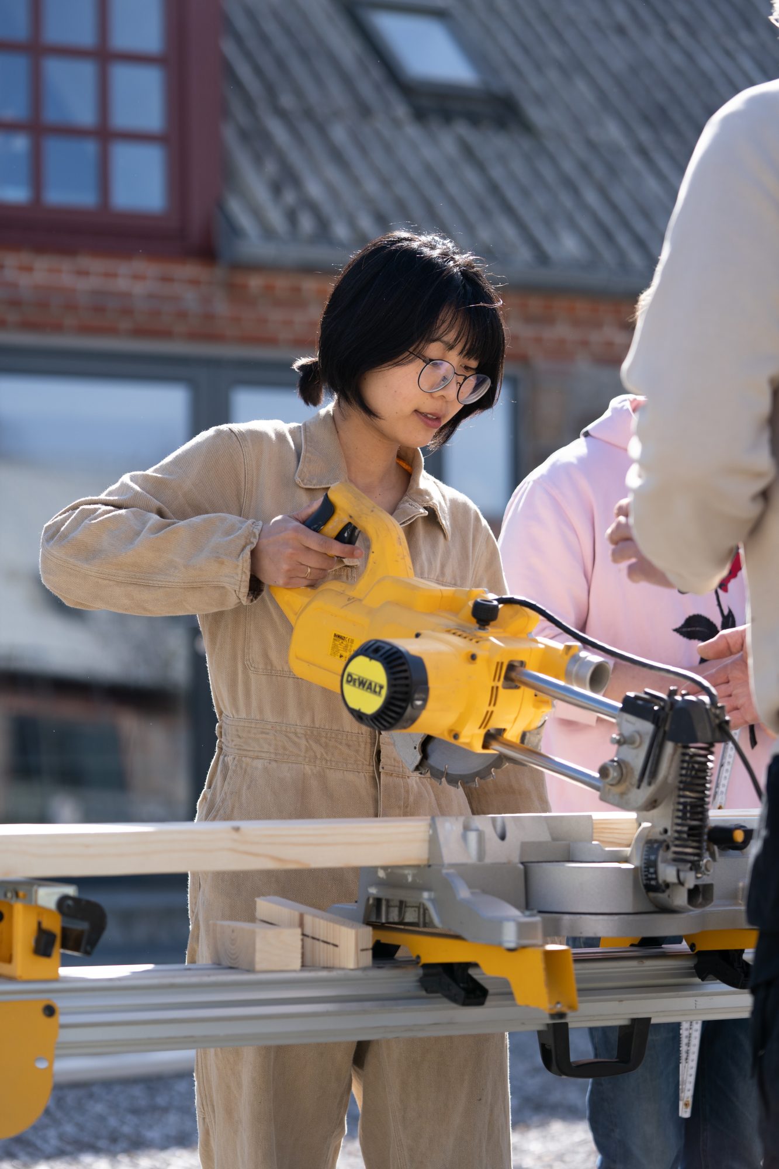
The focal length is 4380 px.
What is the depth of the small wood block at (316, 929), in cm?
365.9
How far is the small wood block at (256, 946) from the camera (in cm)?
364.1
